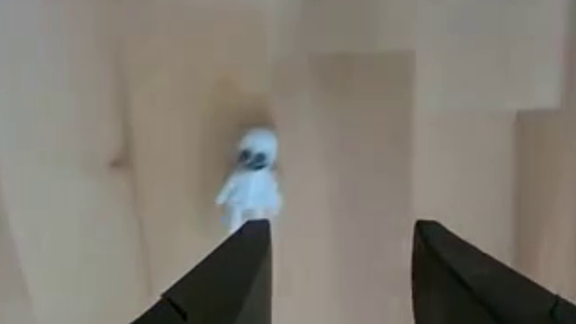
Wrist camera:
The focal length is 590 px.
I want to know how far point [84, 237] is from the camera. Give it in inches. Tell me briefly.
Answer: Along the camera's viewing axis, point [84, 237] is 7.9 inches out.
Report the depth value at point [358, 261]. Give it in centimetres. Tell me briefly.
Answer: From the lens, point [358, 261] is about 19.7 centimetres away.
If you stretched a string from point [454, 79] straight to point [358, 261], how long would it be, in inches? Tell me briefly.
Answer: The distance from point [454, 79] to point [358, 261] is 2.6 inches.
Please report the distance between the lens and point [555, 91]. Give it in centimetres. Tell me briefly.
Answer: The estimated depth of point [555, 91] from the camera is 17.4 centimetres.
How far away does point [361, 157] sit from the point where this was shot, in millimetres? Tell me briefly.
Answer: Relative to the camera, point [361, 157] sits at a depth of 185 millimetres.
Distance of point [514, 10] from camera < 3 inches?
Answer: No.
